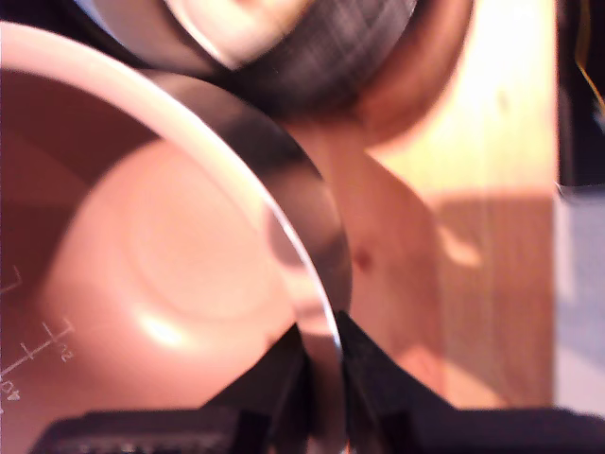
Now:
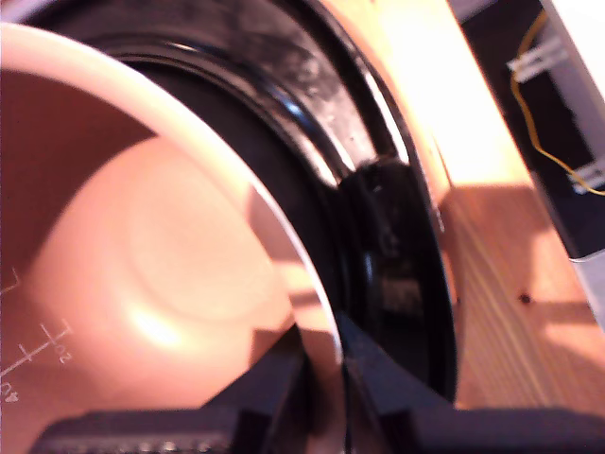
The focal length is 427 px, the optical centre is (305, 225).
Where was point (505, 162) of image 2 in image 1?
out of view
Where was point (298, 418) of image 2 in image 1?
on the gripper
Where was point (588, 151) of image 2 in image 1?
out of view
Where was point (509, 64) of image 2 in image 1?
out of view
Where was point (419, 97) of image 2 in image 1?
out of view
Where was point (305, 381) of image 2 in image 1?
on the gripper
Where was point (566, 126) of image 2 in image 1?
out of view
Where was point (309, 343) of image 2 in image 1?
on the gripper
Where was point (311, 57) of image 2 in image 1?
out of view
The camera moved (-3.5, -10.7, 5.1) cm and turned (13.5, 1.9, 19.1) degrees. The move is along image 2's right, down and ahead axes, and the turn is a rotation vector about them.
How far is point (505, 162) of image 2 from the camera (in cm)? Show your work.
Match in image 1: out of view, so can't triangulate
Estimated depth ≈ 27.6 cm
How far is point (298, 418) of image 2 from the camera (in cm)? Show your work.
Match in image 1: it moves with the camera, so can't triangulate
Estimated depth ≈ 9.9 cm
